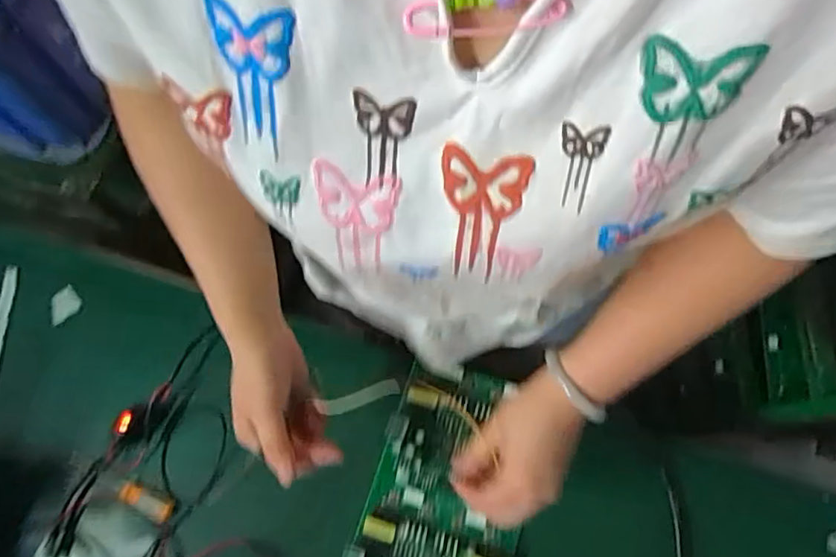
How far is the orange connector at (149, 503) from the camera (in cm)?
57.9
